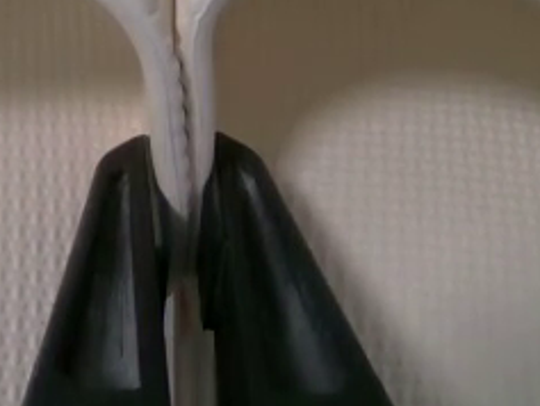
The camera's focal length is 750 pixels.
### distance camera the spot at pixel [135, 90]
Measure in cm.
Around 20.8 cm.

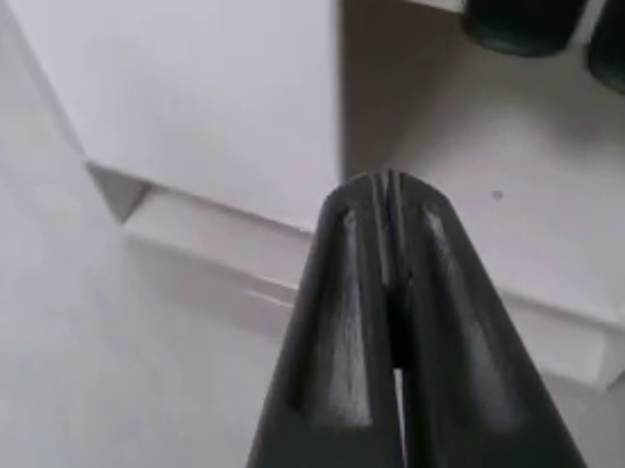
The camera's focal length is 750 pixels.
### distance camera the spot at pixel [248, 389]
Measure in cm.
Around 71.2 cm.

